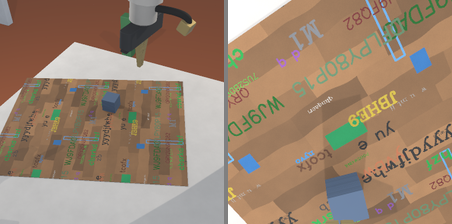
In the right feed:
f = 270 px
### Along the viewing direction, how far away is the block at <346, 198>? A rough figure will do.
0.25 meters or so.

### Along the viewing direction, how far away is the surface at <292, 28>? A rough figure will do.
0.24 meters or so.

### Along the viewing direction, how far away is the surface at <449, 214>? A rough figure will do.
0.32 meters or so.

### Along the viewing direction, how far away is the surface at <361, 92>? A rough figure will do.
0.26 meters or so.

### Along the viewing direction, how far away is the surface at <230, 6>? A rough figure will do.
0.23 meters or so.

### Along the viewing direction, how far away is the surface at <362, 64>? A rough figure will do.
0.25 meters or so.

